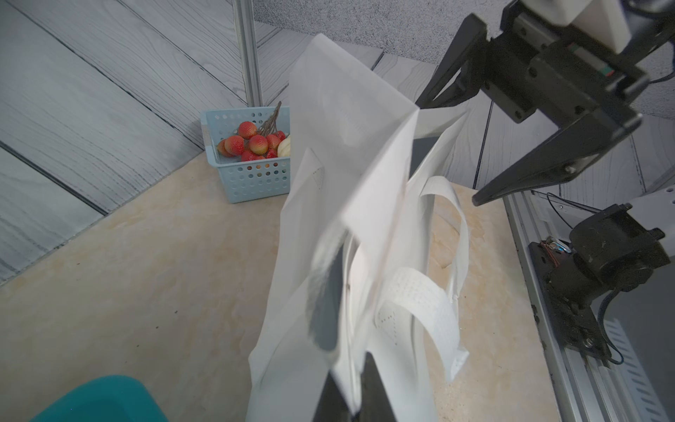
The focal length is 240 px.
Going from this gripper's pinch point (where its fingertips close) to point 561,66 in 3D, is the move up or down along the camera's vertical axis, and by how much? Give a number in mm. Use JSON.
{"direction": "up", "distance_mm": 138}

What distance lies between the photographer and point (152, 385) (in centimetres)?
24.1

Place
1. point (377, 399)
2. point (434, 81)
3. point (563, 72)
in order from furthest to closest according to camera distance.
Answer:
point (434, 81)
point (563, 72)
point (377, 399)

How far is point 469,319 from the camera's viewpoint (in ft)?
1.145

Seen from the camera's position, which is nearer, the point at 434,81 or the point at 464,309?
the point at 434,81

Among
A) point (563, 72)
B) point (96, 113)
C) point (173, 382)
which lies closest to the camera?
point (563, 72)

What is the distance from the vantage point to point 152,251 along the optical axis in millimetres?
340

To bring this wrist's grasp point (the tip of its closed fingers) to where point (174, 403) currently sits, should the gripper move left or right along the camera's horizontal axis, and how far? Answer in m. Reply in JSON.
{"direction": "left", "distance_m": 0.170}

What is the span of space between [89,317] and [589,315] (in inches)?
27.14

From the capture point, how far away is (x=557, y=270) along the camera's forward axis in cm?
39.1

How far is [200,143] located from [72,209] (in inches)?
9.64

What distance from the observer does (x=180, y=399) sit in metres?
0.237

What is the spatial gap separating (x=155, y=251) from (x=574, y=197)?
2.935 feet

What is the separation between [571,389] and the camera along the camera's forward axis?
30.7cm

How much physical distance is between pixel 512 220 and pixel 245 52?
0.721m

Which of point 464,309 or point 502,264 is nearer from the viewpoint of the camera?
point 464,309

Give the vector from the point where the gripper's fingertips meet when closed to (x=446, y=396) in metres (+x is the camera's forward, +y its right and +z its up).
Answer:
(0.183, 0.121, -0.144)

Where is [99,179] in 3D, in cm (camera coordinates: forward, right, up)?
(36.4, -37.8, 6.0)

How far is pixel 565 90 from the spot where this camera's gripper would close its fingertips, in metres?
0.190

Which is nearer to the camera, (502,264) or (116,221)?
(116,221)

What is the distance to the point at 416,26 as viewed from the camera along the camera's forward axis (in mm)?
504

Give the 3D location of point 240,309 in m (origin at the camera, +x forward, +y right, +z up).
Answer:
(0.304, -0.133, -0.107)

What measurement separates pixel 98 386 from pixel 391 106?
0.225 meters

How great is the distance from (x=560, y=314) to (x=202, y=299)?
52.5 centimetres

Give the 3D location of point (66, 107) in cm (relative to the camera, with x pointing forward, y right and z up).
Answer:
(32.4, -38.1, 14.7)

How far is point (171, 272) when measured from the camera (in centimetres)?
32.3

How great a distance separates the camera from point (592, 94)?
0.132 metres
